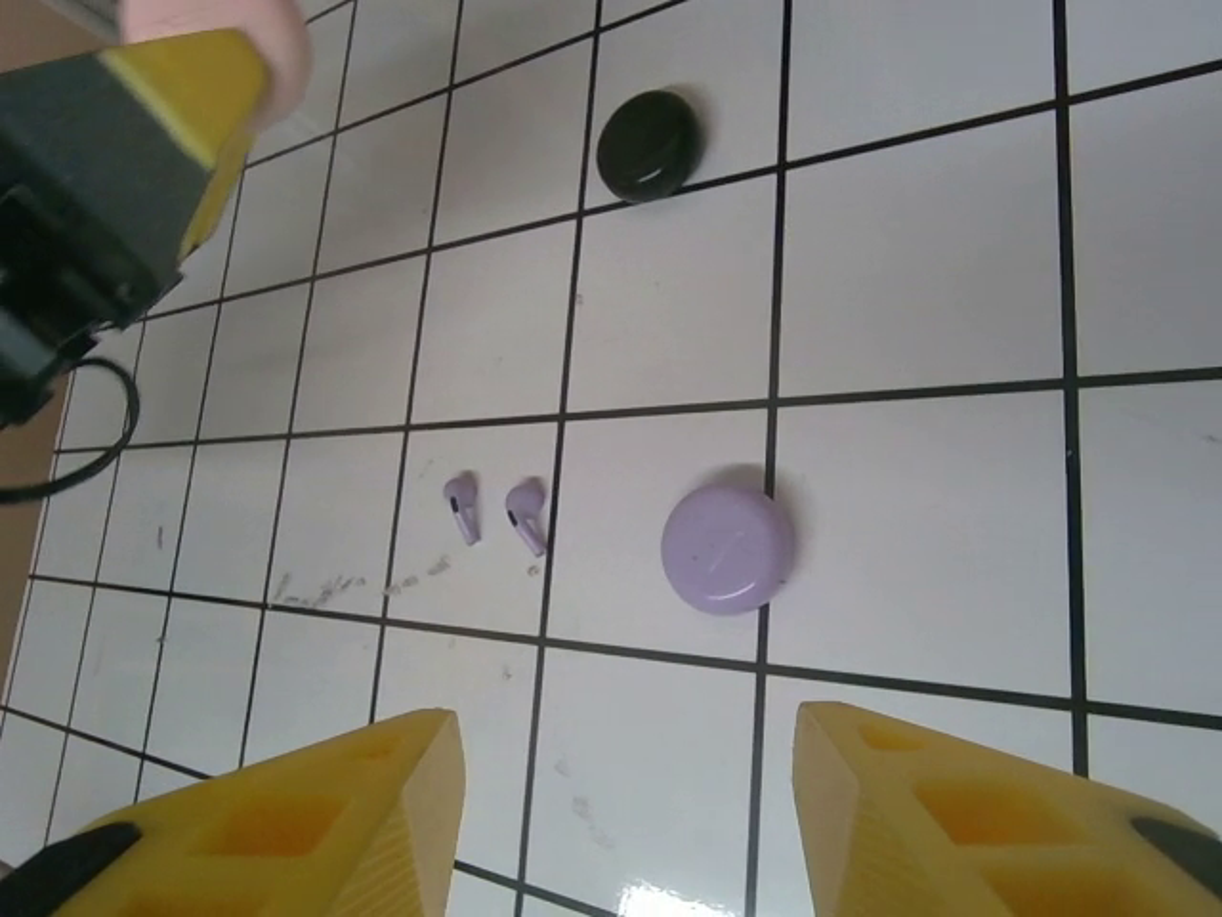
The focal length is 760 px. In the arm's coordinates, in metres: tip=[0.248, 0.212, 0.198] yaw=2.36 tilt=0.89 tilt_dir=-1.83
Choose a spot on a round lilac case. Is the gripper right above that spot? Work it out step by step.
Round lilac case: at (728, 539)
Spot straight below the gripper: (925, 697)
Error right in the image ≈ -0.056 m
Error up in the image ≈ 0.055 m
Image right, in the arm's axes = (cos(yaw), sin(yaw)) = (cos(2.36), sin(2.36)) = (-0.710, 0.704)
Image up, in the arm's axes = (-sin(yaw), cos(yaw)) = (-0.704, -0.710)
Move = error right × image right + error up × image up = -0.056 × (-0.710, 0.704) + 0.055 × (-0.704, -0.710) = (0.001, -0.078) m
Goal = tip + move = (0.248, 0.212) + (0.001, -0.078) = (0.249, 0.134) m
Length of the move = √(0.001² + (-0.078)²) = 0.078 m
Lined up (within 0.02 m)? 0.078 ≥ 0.02, so no
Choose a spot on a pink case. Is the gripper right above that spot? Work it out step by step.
Pink case: at (277, 48)
Spot straight below the gripper: (925, 697)
Error right in the image ≈ -0.122 m
Error up in the image ≈ 0.184 m
Image right, in the arm's axes = (cos(yaw), sin(yaw)) = (cos(2.36), sin(2.36)) = (-0.710, 0.704)
Image up, in the arm's axes = (-sin(yaw), cos(yaw)) = (-0.704, -0.710)
Move = error right × image right + error up × image up = -0.122 × (-0.710, 0.704) + 0.184 × (-0.704, -0.710) = (-0.043, -0.217) m
Goal = tip + move = (0.248, 0.212) + (-0.043, -0.217) = (0.205, -0.005) m
Length of the move = √((-0.043)² + (-0.217)²) = 0.221 m
Lined up (within 0.02 m)? 0.221 ≥ 0.02, so no
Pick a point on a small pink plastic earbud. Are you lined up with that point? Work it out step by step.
Small pink plastic earbud: at (524, 501)
Spot straight below the gripper: (925, 697)
Error right in the image ≈ -0.157 m
Error up in the image ≈ 0.084 m
Image right, in the arm's axes = (cos(yaw), sin(yaw)) = (cos(2.36), sin(2.36)) = (-0.710, 0.704)
Image up, in the arm's axes = (-sin(yaw), cos(yaw)) = (-0.704, -0.710)
Move = error right × image right + error up × image up = -0.157 × (-0.710, 0.704) + 0.084 × (-0.704, -0.710) = (0.052, -0.170) m
Goal = tip + move = (0.248, 0.212) + (0.052, -0.170) = (0.300, 0.042) m
Length of the move = √(0.052² + (-0.170)²) = 0.178 m
Lined up (within 0.02 m)? 0.178 ≥ 0.02, so no
